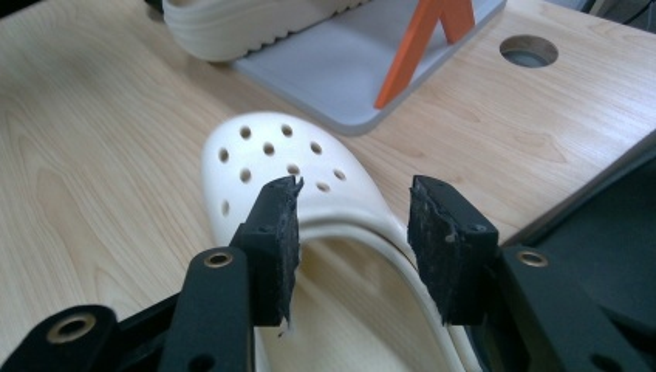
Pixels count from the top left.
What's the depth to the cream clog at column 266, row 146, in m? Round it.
about 0.19m

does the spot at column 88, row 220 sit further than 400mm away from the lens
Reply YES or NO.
NO

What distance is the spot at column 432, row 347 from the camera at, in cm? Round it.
about 18cm

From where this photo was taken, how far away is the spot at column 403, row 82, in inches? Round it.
about 11in

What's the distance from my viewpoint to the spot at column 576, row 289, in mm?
about 60mm

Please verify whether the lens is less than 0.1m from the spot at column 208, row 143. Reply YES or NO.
NO

